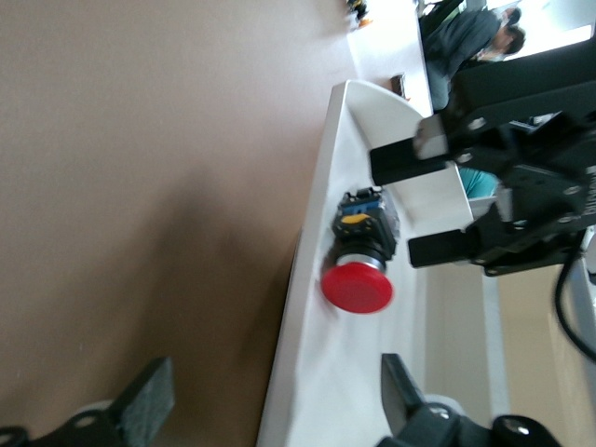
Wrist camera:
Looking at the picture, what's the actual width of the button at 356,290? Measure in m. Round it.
0.04m
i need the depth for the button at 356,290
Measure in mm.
201mm
